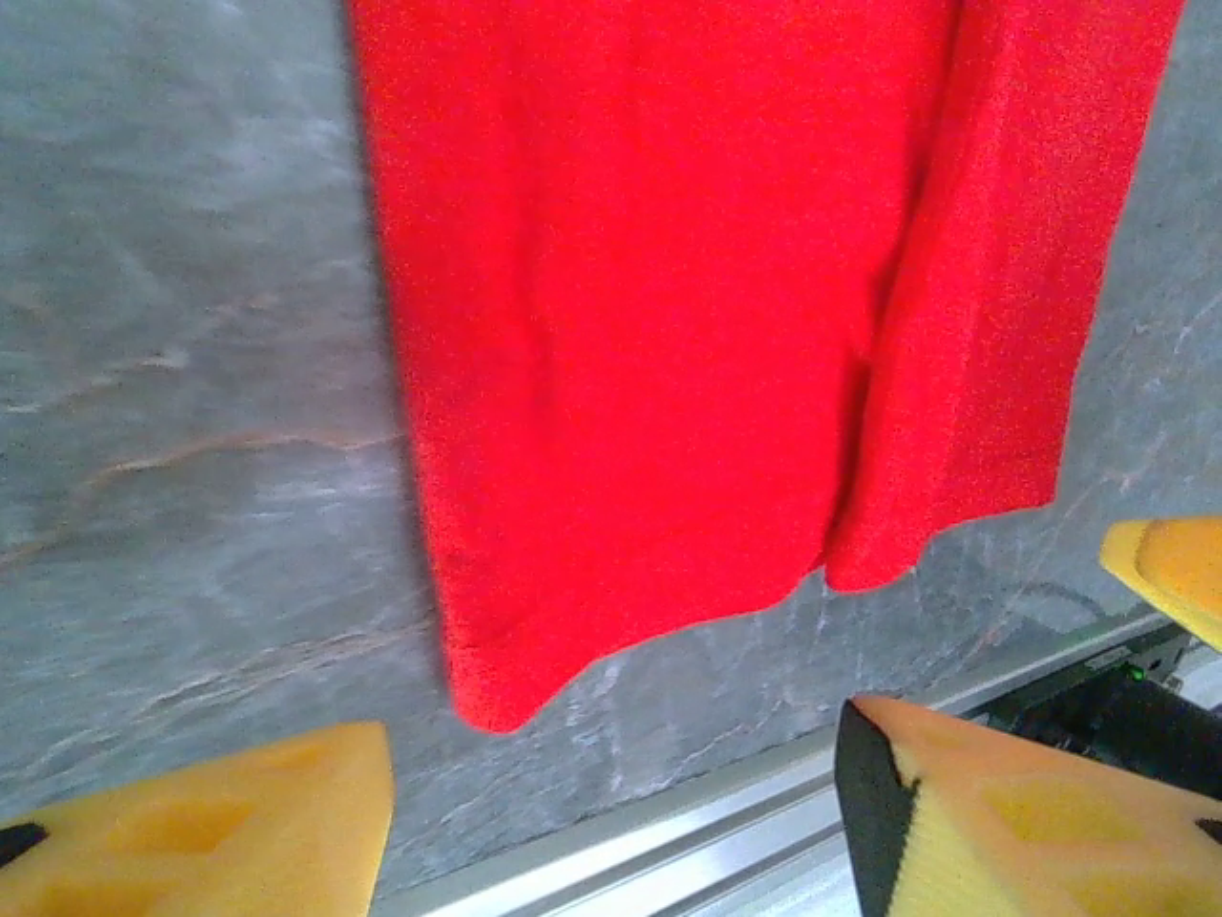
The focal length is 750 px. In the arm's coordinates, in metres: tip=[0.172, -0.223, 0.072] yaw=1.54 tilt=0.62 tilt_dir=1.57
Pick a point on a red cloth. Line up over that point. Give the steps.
Red cloth: pixel (745, 268)
Spot straight below the gripper: (432, 547)
Error right in the picture ≈ 0.074 m
Error up in the picture ≈ 0.041 m
Picture right, in the arm's axes = (cos(yaw), sin(yaw)) = (cos(1.54), sin(1.54)) = (0.031, 1.000)
Picture up, in the arm's axes = (-sin(yaw), cos(yaw)) = (-1.000, 0.031)
Move = error right × picture right + error up × picture up = 0.074 × (0.031, 1.000) + 0.041 × (-1.000, 0.031) = (-0.039, 0.075) m
Target = tip + move = (0.172, -0.223) + (-0.039, 0.075) = (0.133, -0.148) m
Length of the move = √((-0.039)² + 0.075²) = 0.085 m
Already lined up (within 0.02 m)? 0.085 ≥ 0.02, so no
